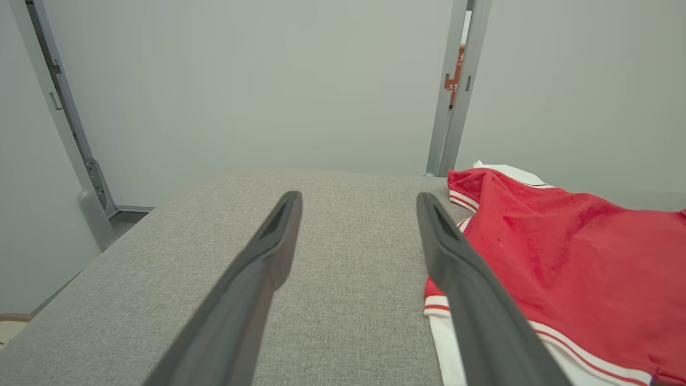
**How far from the camera would you say point [281, 5] is (inches)? No need to be exact.**
25 in

**what is distance between point [670, 106] and point [152, 92]
(Unit: inches) No need to be exact.**
52 in

**What is the depth value of point [586, 210] (inches)? No need to be exact.**
12 in

